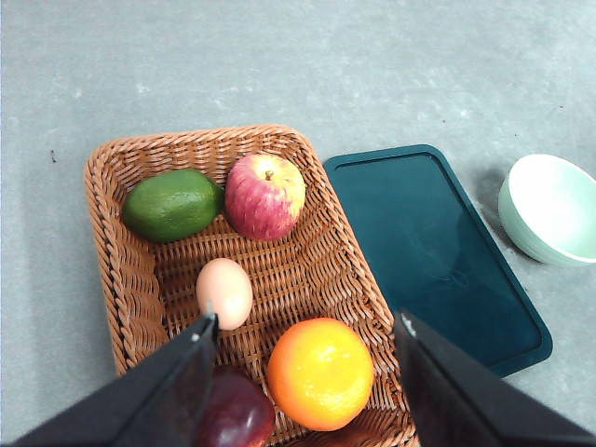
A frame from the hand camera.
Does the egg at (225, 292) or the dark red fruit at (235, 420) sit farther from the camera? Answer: egg
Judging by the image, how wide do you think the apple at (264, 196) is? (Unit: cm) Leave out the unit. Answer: 6.9
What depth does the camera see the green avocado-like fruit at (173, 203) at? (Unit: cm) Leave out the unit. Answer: 34.3
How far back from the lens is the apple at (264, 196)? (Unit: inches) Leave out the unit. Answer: 13.6
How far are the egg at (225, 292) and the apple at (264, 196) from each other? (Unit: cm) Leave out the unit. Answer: 8.3
